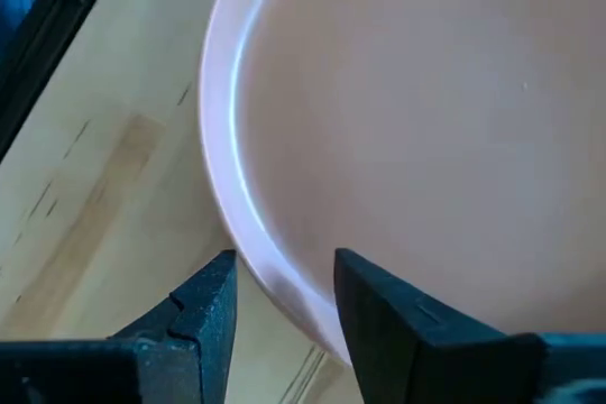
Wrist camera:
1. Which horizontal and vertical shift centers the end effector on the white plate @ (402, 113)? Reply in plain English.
0.040 metres to the right and 0.041 metres up to line up with the white plate.
